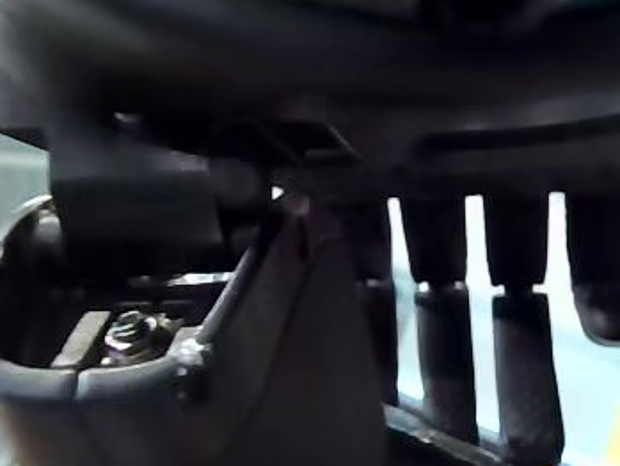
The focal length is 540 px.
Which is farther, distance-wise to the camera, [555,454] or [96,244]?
[555,454]

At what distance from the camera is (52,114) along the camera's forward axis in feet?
0.230

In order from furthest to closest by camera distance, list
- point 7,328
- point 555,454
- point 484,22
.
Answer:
point 555,454 → point 7,328 → point 484,22

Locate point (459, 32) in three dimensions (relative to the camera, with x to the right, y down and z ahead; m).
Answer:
(0.014, -0.019, 0.051)

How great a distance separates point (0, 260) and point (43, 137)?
0.055 feet

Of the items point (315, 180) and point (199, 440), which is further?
point (315, 180)

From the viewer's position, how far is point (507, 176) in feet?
0.244

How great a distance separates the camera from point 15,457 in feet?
0.203

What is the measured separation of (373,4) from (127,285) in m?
0.046

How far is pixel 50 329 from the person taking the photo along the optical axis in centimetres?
7.5

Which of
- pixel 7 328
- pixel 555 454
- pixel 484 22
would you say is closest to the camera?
pixel 484 22

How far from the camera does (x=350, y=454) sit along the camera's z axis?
0.240ft

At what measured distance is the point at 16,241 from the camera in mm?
77

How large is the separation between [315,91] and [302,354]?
1.26 inches

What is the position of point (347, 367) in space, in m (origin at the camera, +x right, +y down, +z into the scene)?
(0.005, 0.019, 0.074)

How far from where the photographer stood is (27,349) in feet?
0.236

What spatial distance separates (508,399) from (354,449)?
5.7 cm

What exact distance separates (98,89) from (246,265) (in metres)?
0.024

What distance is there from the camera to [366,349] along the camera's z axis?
0.258 feet

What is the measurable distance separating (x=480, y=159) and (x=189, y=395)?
4.4cm

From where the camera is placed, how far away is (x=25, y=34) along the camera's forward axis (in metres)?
0.060

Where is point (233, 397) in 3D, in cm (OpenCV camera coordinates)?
(-0.8, 1.8, 5.7)
